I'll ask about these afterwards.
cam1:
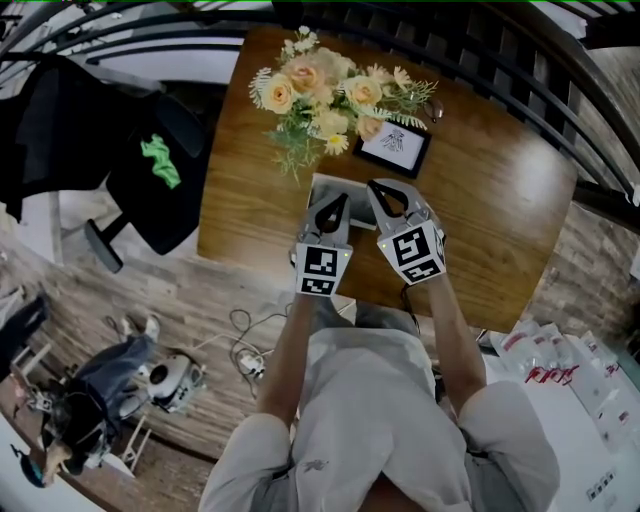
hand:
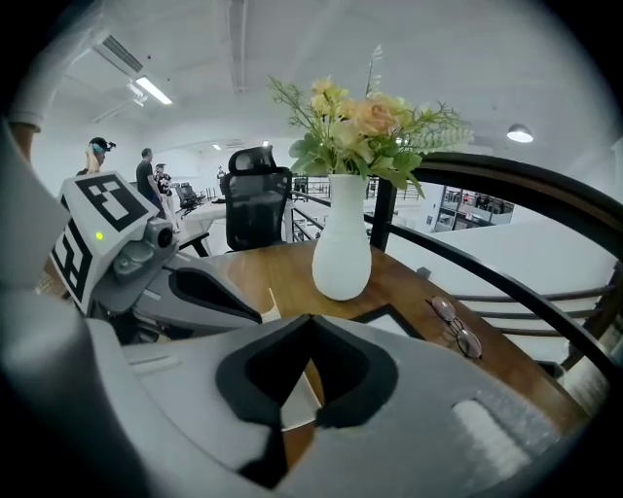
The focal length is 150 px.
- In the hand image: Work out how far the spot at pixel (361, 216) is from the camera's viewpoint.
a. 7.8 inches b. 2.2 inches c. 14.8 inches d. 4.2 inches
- a
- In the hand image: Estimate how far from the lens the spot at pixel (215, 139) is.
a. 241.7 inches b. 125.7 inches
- b
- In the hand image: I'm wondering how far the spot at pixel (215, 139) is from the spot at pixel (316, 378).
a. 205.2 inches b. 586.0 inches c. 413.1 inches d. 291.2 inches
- a
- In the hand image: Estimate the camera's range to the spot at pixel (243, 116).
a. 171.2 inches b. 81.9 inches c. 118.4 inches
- c
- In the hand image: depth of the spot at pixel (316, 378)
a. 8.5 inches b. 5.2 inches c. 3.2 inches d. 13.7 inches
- b
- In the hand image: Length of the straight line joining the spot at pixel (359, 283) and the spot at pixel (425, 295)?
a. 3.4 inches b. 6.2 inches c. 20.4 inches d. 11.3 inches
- b
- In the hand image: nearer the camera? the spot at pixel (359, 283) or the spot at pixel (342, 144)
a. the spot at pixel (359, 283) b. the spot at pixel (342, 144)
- b
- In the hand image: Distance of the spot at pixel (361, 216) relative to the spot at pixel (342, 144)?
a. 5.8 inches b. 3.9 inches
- b
